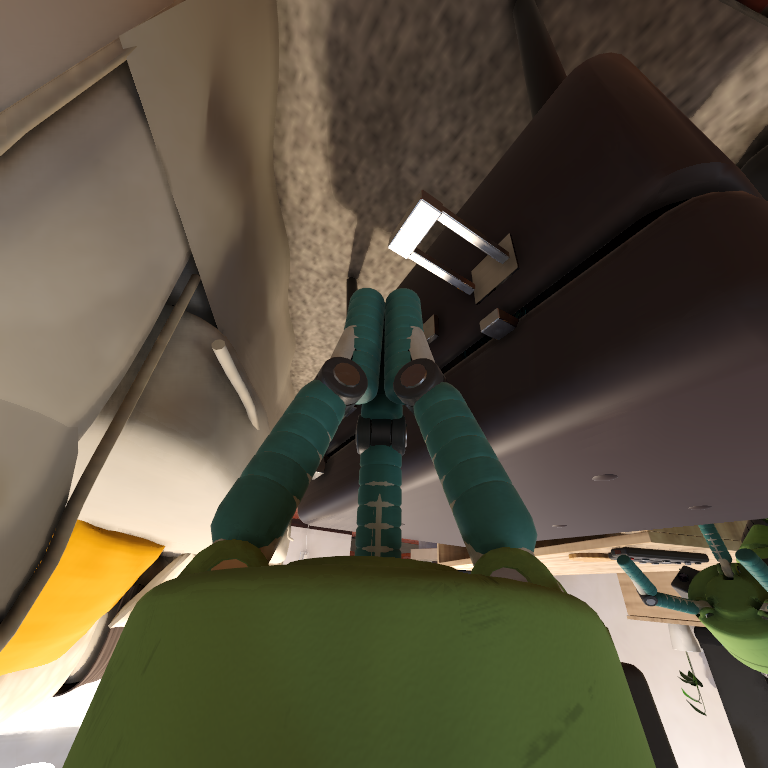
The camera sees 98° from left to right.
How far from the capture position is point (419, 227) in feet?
0.587

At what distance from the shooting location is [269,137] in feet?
1.434

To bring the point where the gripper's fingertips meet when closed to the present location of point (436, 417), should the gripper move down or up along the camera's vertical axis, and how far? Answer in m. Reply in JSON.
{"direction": "down", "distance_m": 0.031}

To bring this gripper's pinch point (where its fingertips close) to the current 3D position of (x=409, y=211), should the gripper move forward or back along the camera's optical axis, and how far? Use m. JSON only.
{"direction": "forward", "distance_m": 0.048}

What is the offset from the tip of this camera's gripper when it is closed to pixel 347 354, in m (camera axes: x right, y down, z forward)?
(-0.011, 0.014, -0.028)

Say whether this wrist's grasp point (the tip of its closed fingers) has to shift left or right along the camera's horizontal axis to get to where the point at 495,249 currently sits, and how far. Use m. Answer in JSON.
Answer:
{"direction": "right", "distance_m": 0.062}

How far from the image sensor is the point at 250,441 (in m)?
0.467

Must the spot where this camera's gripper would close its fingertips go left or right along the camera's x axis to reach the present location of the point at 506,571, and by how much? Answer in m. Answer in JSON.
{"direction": "right", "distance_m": 0.019}

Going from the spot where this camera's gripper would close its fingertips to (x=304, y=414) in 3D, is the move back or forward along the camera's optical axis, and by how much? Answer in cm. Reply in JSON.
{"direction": "back", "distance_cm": 4.9}

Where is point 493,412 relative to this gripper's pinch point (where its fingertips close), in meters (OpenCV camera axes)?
(0.057, 0.037, 0.046)

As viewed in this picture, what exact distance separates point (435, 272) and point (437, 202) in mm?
40

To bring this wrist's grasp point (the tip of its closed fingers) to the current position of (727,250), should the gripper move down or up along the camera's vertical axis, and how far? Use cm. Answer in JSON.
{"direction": "up", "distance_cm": 2.0}

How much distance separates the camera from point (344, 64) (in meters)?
0.397

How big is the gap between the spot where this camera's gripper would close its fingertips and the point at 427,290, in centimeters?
17.3

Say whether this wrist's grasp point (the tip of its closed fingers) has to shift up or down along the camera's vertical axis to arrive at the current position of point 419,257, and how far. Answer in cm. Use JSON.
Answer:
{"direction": "up", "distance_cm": 5.2}

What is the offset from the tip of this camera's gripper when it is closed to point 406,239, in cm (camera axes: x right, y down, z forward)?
(1.2, -5.8, 5.7)

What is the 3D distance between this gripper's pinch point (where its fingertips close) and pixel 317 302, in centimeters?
64.1

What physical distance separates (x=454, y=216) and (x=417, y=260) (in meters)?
0.032

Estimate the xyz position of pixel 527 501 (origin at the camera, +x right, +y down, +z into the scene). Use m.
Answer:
(0.114, 0.094, 0.265)

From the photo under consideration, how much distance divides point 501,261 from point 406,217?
6.0cm
